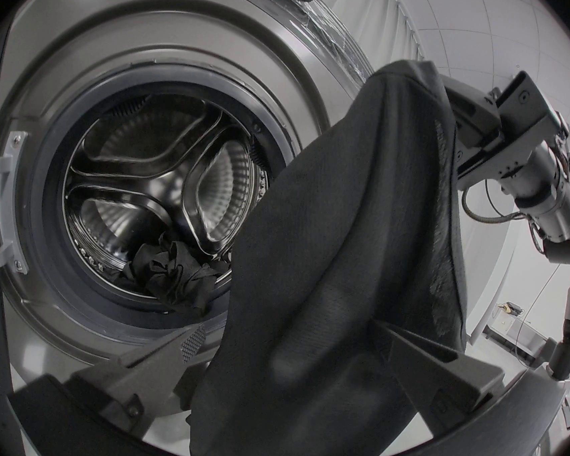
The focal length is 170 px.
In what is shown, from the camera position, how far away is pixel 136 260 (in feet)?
0.93

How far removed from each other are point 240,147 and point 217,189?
0.14 metres

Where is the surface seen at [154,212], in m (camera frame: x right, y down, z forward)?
(-0.309, -0.040, 0.353)

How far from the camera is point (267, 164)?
0.785 feet

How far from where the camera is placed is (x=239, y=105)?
0.15m

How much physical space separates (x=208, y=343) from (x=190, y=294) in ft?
0.29

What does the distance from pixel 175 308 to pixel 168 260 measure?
9.7cm

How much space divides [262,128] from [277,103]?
34 millimetres

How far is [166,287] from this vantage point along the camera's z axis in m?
0.24

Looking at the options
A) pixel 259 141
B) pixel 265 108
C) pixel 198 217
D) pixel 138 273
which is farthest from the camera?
pixel 198 217

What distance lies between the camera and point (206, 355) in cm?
22.9

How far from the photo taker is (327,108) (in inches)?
8.22

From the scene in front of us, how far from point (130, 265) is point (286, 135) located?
38.4 cm

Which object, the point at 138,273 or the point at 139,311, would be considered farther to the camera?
the point at 138,273

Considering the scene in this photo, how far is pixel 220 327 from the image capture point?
0.768ft

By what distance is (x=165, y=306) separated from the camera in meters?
0.22

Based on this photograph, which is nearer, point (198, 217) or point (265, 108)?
point (265, 108)

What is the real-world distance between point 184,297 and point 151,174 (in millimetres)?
277

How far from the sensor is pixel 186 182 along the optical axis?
37.0 centimetres

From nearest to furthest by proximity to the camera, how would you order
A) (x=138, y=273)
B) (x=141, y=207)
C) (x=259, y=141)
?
(x=259, y=141)
(x=138, y=273)
(x=141, y=207)

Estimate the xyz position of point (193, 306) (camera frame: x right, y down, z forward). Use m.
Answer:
(-0.134, 0.114, 0.221)

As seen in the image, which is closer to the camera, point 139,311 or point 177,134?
point 139,311

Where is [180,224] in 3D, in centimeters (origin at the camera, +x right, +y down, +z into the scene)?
(-26.1, -1.2, 39.7)
